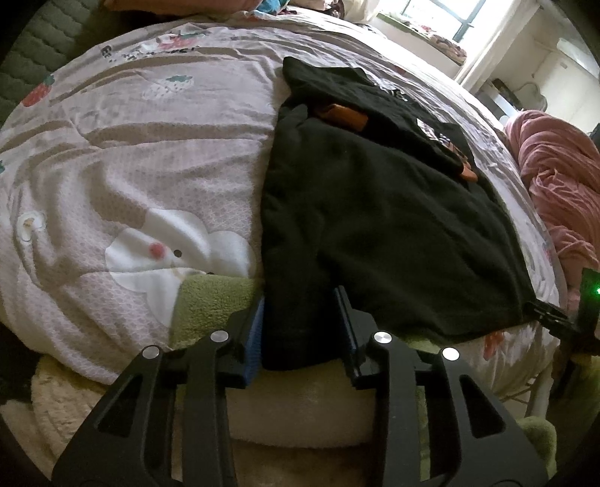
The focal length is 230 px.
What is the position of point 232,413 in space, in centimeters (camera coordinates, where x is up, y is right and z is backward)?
(-8.5, -3.3, -8.6)

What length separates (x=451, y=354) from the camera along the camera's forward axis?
60mm

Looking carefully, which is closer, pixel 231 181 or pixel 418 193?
pixel 231 181

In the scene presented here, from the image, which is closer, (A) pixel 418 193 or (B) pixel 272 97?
(A) pixel 418 193

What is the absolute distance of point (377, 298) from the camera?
0.422ft

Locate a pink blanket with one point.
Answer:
(554,180)

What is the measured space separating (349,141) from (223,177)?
119mm

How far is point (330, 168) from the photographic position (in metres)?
0.18

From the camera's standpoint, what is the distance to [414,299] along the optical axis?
0.14 m

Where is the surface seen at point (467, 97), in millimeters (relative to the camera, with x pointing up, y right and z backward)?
(880, 1045, -951)

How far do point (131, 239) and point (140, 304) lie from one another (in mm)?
39

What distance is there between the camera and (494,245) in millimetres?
218

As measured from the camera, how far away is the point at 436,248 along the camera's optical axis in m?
0.17

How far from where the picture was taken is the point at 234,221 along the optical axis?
0.454 feet

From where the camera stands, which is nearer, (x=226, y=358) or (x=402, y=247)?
(x=226, y=358)

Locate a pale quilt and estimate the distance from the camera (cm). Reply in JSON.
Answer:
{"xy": [124, 157], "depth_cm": 13.0}

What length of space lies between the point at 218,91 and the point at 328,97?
0.13 metres

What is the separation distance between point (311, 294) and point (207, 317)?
0.181 feet

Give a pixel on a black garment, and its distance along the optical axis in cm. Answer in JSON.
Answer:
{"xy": [375, 209], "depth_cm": 16.8}

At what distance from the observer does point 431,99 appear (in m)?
0.48
